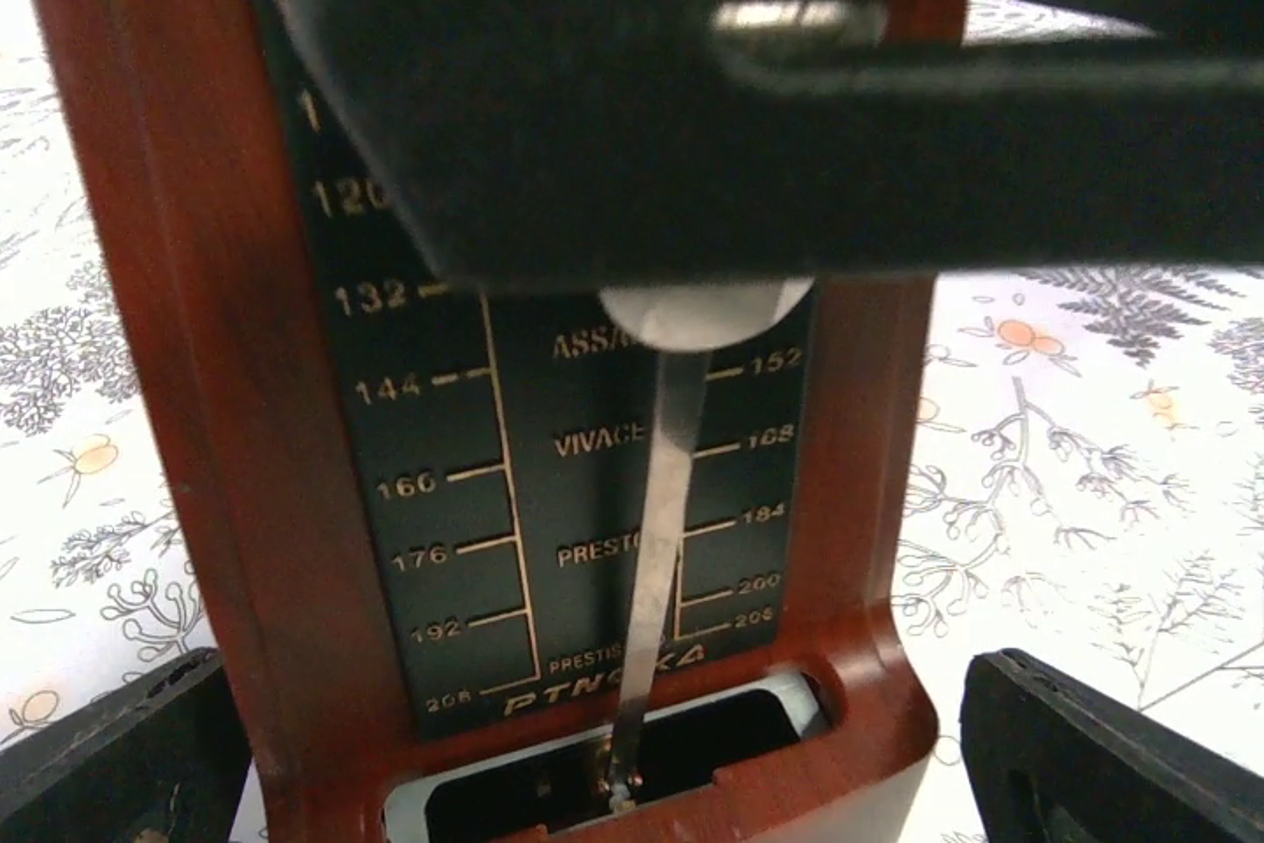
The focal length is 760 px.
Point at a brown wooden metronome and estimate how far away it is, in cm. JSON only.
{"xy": [401, 417], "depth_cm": 5.8}
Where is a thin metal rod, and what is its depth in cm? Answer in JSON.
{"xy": [659, 522], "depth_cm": 6.7}
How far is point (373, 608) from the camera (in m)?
0.067
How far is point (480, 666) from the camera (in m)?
0.073
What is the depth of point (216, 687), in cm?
8.9
